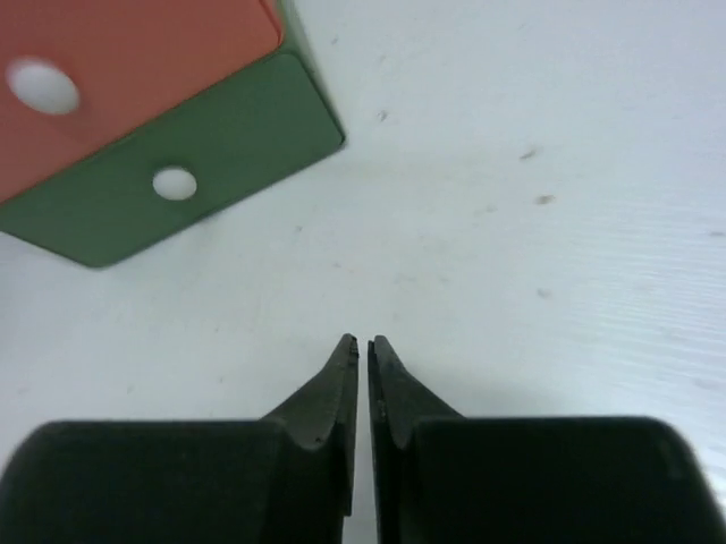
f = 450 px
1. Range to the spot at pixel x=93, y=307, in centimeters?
29.2 cm
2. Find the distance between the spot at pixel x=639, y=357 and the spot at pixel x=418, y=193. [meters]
0.130 m
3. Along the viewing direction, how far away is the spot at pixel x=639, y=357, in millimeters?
178 mm
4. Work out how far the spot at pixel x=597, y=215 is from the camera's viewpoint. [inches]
8.1 in
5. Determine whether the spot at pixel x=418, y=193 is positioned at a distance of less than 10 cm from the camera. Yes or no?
No
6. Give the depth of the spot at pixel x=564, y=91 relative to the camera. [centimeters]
23.7 cm
